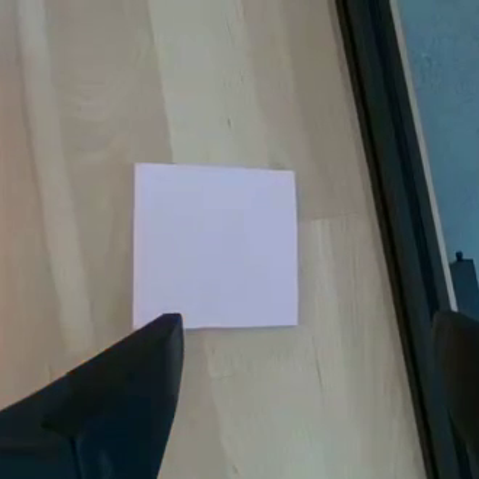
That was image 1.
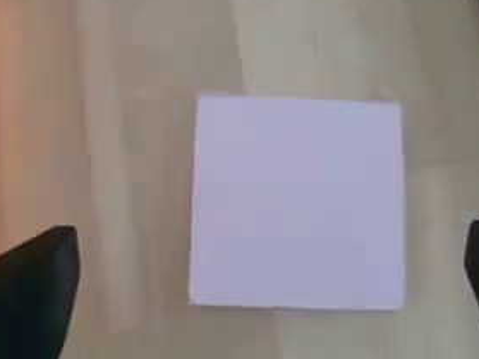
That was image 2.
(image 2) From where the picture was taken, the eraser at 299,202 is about 21 cm away.
